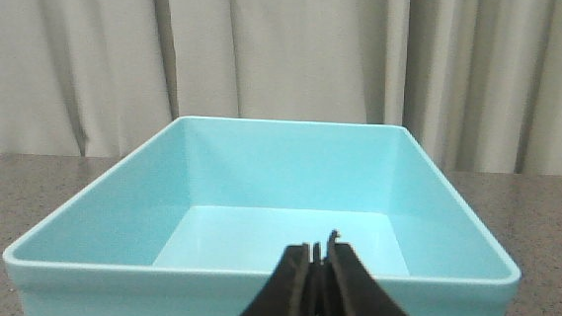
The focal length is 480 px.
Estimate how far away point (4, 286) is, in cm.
37.8
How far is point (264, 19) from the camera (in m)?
0.669
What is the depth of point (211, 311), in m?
0.221
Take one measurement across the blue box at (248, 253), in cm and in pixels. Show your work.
Physical span: about 23.6 cm
Edges: (17, 286), (479, 221)
Span in pixels = sqrt((479 - 17)^2 + (286 - 221)^2) = 467 px
